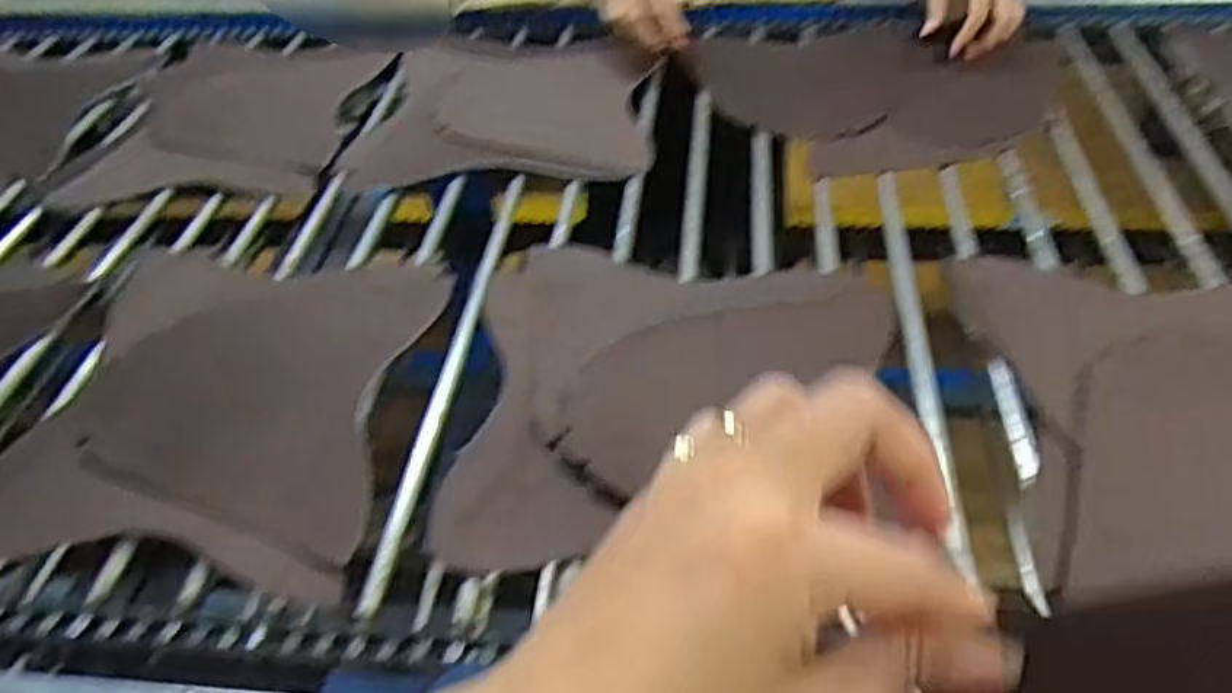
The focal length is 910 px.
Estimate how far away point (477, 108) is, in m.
0.95
